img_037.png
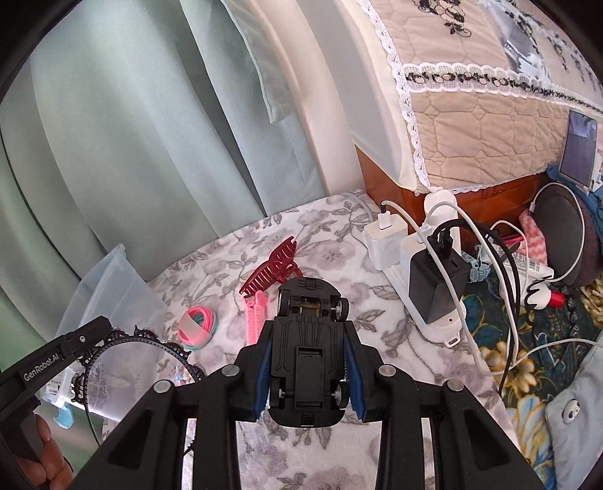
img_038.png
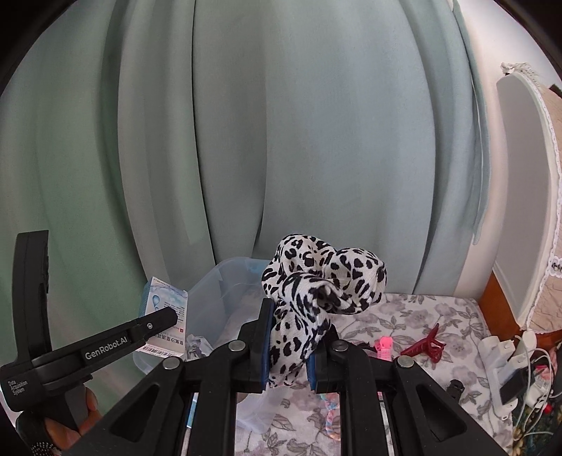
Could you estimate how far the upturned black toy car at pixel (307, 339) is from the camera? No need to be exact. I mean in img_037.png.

I'd say 0.10 metres.

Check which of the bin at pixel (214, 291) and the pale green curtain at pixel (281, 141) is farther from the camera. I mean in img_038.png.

The bin, by depth.

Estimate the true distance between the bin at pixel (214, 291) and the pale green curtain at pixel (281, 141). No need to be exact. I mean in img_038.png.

The distance is about 0.32 metres.

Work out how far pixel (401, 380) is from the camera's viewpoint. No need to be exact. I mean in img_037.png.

Roughly 0.07 metres.

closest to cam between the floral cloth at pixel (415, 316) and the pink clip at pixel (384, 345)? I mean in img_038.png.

The pink clip is nearer the lens.

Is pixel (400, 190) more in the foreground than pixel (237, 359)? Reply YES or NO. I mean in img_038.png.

NO

